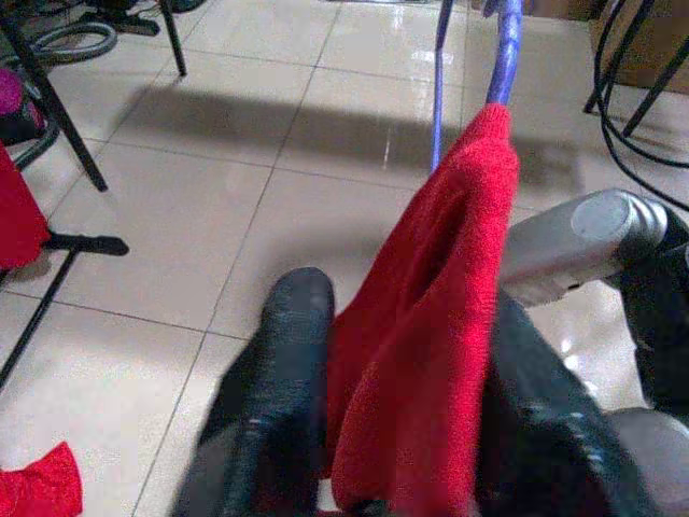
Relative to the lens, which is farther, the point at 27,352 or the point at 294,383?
the point at 27,352

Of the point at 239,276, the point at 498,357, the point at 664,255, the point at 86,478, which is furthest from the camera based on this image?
the point at 239,276

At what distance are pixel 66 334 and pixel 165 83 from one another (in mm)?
870

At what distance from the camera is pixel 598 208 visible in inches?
16.26

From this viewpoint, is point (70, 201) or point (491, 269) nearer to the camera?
point (491, 269)

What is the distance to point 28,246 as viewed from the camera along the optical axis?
907 millimetres

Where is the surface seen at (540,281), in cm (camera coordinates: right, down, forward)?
(20.1, 2.2, 46.1)

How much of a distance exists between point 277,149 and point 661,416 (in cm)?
114.2

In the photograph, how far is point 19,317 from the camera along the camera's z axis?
0.964 m

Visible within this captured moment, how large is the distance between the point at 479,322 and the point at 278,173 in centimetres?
121.8

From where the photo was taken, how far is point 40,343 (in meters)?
0.940

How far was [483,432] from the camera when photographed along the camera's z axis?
0.189 feet

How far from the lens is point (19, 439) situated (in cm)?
85.3

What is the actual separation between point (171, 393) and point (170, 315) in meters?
0.177

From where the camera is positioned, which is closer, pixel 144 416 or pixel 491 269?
pixel 491 269

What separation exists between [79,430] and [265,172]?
748 mm

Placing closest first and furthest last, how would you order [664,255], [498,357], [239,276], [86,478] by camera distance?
1. [498,357]
2. [664,255]
3. [86,478]
4. [239,276]

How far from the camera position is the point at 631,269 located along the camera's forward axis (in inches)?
15.76

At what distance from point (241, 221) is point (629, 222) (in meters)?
0.915

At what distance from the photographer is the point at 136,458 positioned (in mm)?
843

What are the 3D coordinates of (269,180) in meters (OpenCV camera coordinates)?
(-0.221, -0.222, 1.212)

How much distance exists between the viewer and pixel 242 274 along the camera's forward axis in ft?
3.454

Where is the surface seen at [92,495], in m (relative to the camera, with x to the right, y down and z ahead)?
(-0.477, 0.435, 0.810)
